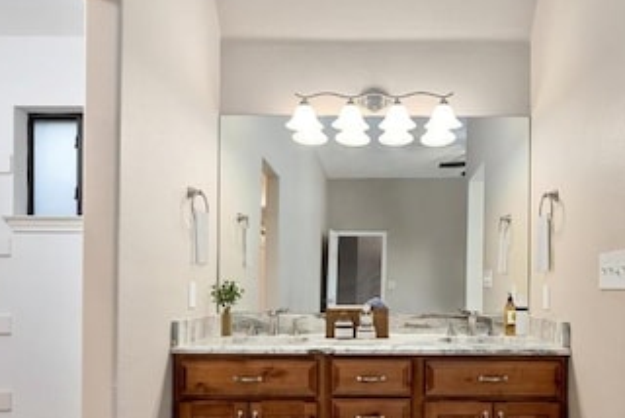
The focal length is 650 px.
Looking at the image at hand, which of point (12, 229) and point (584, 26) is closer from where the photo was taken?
point (584, 26)

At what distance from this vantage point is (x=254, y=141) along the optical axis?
3.36 metres

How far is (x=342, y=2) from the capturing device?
3149 mm

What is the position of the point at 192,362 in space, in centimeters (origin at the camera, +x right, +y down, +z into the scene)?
(-48, 63, 262)

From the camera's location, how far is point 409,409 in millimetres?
2540

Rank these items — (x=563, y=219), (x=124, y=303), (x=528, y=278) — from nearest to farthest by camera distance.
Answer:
(x=124, y=303) < (x=563, y=219) < (x=528, y=278)

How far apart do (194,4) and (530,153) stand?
1676mm

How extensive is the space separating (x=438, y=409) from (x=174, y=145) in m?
1.49

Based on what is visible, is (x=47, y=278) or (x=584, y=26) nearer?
(x=584, y=26)

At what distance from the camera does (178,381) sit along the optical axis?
261cm

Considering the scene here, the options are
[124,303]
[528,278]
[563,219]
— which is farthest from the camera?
[528,278]

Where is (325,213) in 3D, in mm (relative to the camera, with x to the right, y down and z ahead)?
(76, 34, 3428)

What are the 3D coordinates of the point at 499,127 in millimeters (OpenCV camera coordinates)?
(948, -404, 3249)

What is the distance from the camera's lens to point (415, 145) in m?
3.35

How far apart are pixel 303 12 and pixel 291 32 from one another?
0.39 feet

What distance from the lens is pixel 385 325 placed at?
3194 millimetres

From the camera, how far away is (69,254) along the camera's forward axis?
132 inches

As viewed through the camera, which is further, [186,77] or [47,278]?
[47,278]

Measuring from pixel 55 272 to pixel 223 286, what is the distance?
2.79 feet

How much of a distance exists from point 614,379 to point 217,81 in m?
2.27

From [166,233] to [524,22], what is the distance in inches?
76.2

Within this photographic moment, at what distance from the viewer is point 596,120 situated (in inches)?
86.8

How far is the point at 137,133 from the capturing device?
7.49 feet
